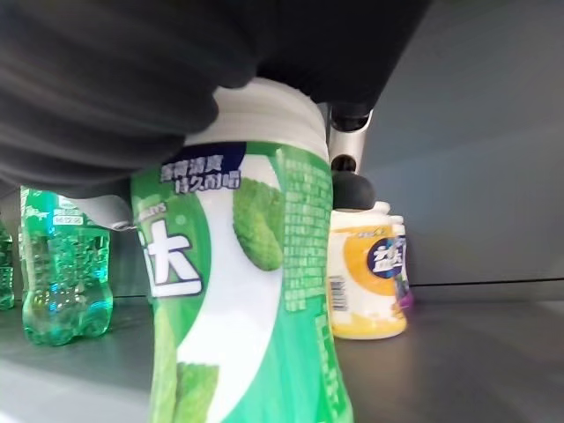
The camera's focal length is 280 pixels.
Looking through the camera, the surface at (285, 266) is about 6.7 centimeters away.
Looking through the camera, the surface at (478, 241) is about 26.2 centimeters away.
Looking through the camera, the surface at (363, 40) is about 6.1 centimeters away.
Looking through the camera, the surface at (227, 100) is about 6.4 centimeters away.
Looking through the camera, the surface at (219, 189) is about 6.5 centimeters away.
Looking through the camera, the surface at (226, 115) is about 6.5 centimeters away.
